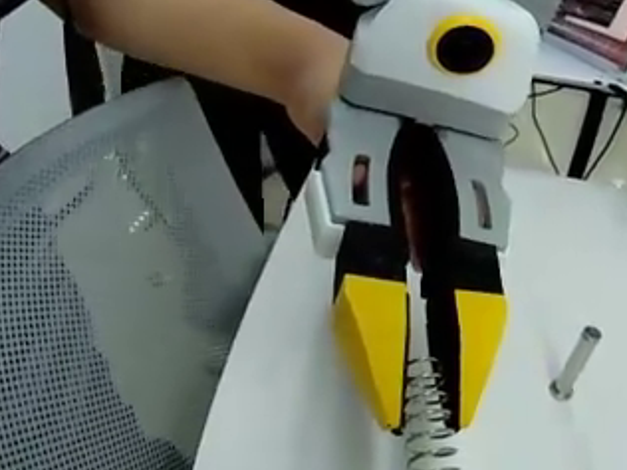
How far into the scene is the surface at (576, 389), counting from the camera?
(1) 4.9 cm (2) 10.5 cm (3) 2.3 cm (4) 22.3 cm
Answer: 4
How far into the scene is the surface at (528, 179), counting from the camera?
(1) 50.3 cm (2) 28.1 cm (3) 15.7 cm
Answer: 1
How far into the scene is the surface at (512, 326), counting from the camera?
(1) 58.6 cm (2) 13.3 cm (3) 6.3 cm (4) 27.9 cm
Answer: 4
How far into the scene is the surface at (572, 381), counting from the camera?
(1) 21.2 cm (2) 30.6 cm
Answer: 1
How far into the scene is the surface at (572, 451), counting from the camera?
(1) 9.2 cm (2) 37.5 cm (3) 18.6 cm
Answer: 3
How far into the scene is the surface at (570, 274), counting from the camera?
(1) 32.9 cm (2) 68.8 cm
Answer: 1
